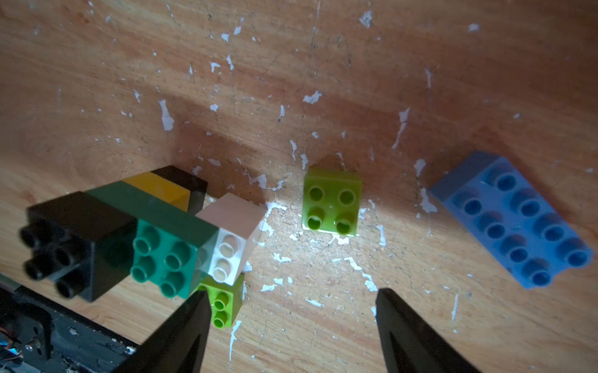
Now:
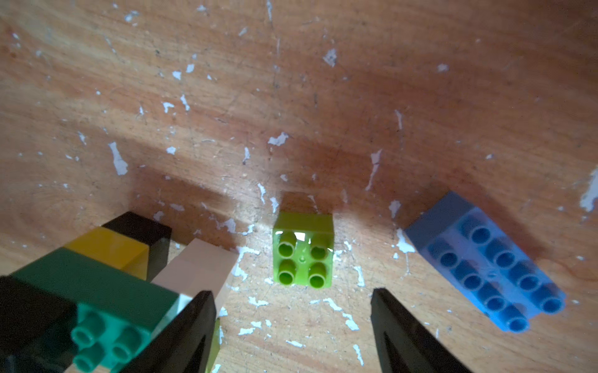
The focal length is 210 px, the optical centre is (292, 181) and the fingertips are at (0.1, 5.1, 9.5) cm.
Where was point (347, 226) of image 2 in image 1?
[372, 184]
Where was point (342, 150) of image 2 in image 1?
[372, 108]
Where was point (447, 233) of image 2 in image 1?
[472, 182]
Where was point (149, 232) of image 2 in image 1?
[189, 182]
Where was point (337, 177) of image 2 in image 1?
[365, 135]
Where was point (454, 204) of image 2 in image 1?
[480, 159]
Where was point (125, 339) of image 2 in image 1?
[177, 251]
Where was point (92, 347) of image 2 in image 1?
[148, 258]
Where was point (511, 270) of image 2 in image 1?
[536, 221]
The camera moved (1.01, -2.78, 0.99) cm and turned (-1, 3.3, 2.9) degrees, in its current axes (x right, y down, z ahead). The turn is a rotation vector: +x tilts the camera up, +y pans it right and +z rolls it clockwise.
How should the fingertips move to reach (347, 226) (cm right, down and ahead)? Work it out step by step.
Same point in image 1: (372, 184)
Lens distortion: small
With the camera's turn undone = (372, 184) rotated by (1, -3.3, -2.9) degrees = (358, 177)
Disparity in y = 177 − 226 = -49 px
Pixels from centre = 177 − 181 = -4 px
Depth = (focal length × move down − pixels from centre × move ahead) ÷ disparity = (210 × (-2.78) − (-4) × 0.99) ÷ (-49) = (-583.8 − (-3.96)) ÷ (-49) = -579.84 ÷ (-49) = 11.8 cm
Right of the camera = (x − centre x) × depth ÷ focal length = (347 − 292) × 11.8 ÷ 210 = 3.1 cm
Down from the camera = (y − centre y) × depth ÷ focal length = (226 − 181) × 11.8 ÷ 210 = 2.5 cm
From the fingertips = (right, down, depth) − fingertips = (3.1, 2.5, 11.8) − (0.1, 5.1, 9.5) = (3.0, -2.6, 2.3) cm
Between the fingers? no
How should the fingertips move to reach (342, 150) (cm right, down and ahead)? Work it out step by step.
Same point in image 1: (372, 108)
Lens distortion: small
With the camera's turn undone = (372, 108) rotated by (1, -3.3, -2.9) degrees = (355, 102)
Disparity in y = 102 − 150 = -48 px
Pixels from centre = 102 − 181 = -79 px
Depth = (focal length × move down − pixels from centre × move ahead) ÷ disparity = (210 × (-2.78) − (-79) × 0.99) ÷ (-48) = (-583.8 − (-78.21)) ÷ (-48) = -505.59 ÷ (-48) = 10.5 cm
Right of the camera = (x − centre x) × depth ÷ focal length = (342 − 292) × 10.5 ÷ 210 = 2.5 cm
Down from the camera = (y − centre y) × depth ÷ focal length = (150 − 181) × 10.5 ÷ 210 = -1.6 cm
From the fingertips = (right, down, depth) − fingertips = (2.5, -1.6, 10.5) − (0.1, 5.1, 9.5) = (2.4, -6.7, 1.0) cm
Between the fingers? no
